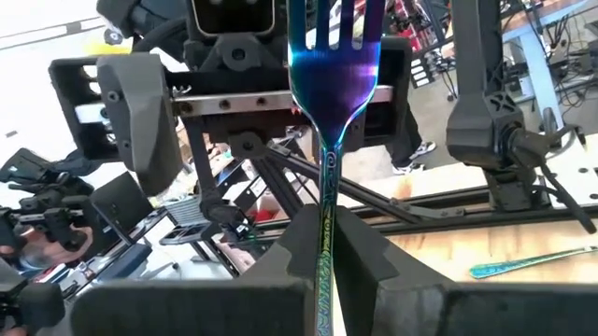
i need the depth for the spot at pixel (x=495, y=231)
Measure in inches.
16.4

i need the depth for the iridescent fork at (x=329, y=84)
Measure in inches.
3.6

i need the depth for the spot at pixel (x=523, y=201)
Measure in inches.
15.6

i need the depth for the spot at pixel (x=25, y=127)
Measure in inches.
104.1

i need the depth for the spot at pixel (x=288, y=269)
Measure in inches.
2.4

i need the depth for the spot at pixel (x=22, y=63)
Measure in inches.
102.9

